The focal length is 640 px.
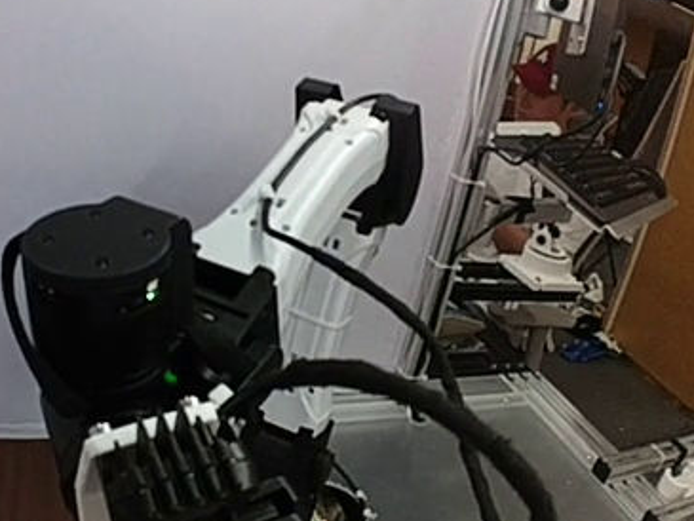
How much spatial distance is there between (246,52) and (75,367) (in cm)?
48.9

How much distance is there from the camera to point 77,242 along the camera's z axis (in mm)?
218

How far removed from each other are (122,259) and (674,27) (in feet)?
11.618

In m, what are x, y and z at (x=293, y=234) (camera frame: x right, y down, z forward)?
(-0.030, -0.015, 0.363)

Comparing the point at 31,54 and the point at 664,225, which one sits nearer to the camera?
the point at 31,54

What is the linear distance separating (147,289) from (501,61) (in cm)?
61.7

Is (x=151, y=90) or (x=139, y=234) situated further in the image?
(x=151, y=90)

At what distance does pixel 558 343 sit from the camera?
2833 millimetres

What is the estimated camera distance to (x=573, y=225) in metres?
1.432

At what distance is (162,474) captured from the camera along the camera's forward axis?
12.6 cm

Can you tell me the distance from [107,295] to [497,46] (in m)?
0.629

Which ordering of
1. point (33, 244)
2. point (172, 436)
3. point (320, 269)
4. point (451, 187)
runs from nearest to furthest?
point (172, 436) < point (33, 244) < point (320, 269) < point (451, 187)

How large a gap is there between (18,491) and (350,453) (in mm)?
397

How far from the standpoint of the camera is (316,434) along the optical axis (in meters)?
0.546

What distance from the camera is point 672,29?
2996mm

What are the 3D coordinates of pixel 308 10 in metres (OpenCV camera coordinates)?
(-0.037, -0.263, 0.638)

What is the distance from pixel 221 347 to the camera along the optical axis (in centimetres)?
28.3

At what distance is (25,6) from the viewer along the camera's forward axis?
1.746 ft

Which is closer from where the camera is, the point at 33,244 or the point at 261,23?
the point at 33,244

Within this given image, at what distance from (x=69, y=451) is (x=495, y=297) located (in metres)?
1.197

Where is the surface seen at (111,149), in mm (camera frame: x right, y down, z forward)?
(-242, -116, 621)

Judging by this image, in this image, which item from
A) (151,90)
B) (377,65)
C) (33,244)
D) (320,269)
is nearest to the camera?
(33,244)

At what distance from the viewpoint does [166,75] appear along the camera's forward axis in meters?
0.612
